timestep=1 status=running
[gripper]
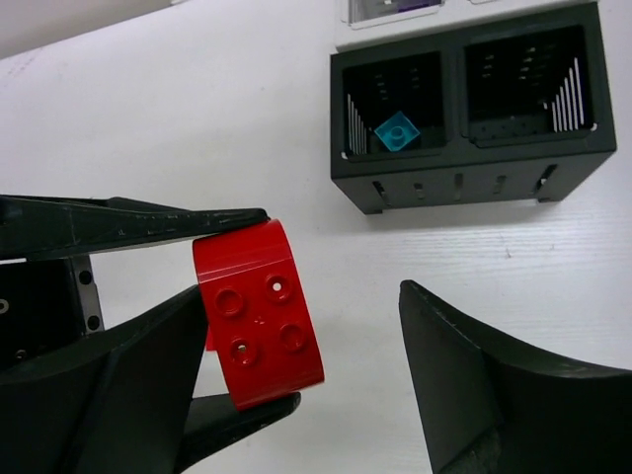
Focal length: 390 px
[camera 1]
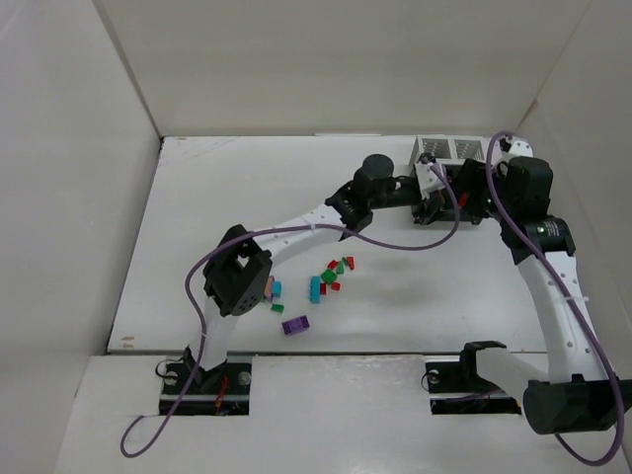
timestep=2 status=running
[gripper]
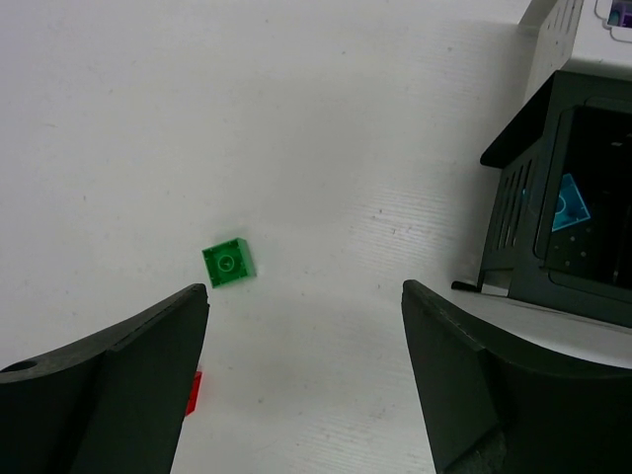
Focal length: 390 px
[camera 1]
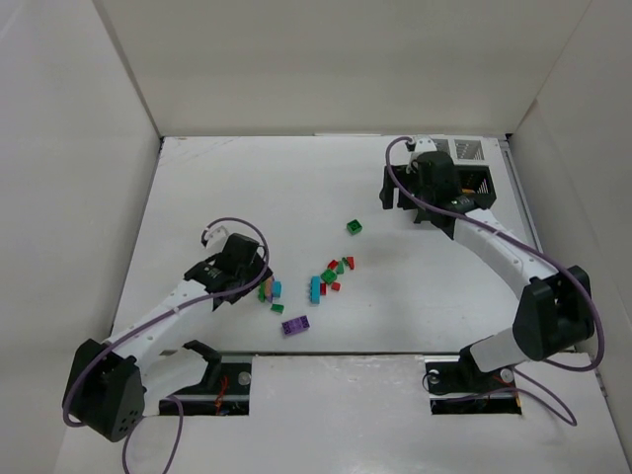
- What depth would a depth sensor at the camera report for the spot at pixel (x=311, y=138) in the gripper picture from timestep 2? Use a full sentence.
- Looking through the camera, the spot at pixel (x=311, y=138) in the gripper picture from timestep 2 is about 324 millimetres away.
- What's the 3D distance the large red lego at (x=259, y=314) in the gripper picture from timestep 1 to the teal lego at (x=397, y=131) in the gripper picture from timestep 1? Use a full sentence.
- The vector from the large red lego at (x=259, y=314) in the gripper picture from timestep 1 to the teal lego at (x=397, y=131) in the gripper picture from timestep 1 has a length of 300 millimetres.
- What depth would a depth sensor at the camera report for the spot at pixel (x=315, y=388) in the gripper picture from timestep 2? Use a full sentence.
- The distance from the camera to the spot at pixel (x=315, y=388) in the gripper picture from timestep 2 is 304 millimetres.
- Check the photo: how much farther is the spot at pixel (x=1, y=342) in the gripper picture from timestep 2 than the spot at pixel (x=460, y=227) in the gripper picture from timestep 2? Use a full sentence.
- The additional distance from the camera to the spot at pixel (x=1, y=342) in the gripper picture from timestep 2, beyond the spot at pixel (x=460, y=227) in the gripper picture from timestep 2, is 49 millimetres.
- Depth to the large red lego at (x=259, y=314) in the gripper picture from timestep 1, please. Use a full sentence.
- The picture puts the large red lego at (x=259, y=314) in the gripper picture from timestep 1 at a depth of 125 millimetres.
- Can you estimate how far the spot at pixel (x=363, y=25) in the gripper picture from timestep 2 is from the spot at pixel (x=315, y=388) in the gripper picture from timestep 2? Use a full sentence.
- The distance separating the spot at pixel (x=315, y=388) in the gripper picture from timestep 2 and the spot at pixel (x=363, y=25) in the gripper picture from timestep 2 is roughly 300 millimetres.
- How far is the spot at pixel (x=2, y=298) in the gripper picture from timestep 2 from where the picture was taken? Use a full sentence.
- The spot at pixel (x=2, y=298) in the gripper picture from timestep 2 has a depth from the camera of 352 millimetres.
